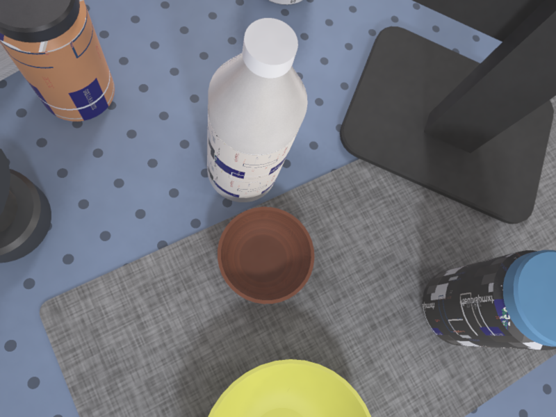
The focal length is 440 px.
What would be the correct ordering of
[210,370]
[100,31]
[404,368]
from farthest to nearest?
1. [100,31]
2. [404,368]
3. [210,370]

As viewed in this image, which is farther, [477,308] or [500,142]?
[500,142]

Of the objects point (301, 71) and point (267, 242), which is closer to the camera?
point (267, 242)

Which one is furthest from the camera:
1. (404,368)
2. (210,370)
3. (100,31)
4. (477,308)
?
(100,31)

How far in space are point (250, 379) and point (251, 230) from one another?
0.425 feet

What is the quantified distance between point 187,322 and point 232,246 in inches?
3.04

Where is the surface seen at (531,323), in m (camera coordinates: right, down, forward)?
(0.168, 0.076, 0.292)

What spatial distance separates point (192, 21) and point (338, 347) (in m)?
0.36

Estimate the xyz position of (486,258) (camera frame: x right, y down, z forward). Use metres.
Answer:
(0.211, 0.051, 0.447)

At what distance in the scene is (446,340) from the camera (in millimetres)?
405

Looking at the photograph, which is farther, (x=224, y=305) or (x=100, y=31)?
(x=100, y=31)

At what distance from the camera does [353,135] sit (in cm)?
45.0

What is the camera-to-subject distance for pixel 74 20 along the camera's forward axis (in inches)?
12.34

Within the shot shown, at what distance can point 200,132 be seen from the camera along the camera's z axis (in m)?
0.44

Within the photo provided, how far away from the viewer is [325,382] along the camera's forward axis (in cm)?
36.2

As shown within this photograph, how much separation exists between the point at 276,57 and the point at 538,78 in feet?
0.75

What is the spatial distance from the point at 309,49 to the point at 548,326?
0.35 meters

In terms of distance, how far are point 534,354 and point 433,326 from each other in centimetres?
11.4

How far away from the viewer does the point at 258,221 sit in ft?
1.33

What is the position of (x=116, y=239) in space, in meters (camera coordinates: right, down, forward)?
(-0.145, 0.028, 0.397)

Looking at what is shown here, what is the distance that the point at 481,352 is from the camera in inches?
16.55

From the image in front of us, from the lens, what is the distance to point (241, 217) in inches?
15.40

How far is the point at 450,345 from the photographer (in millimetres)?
417
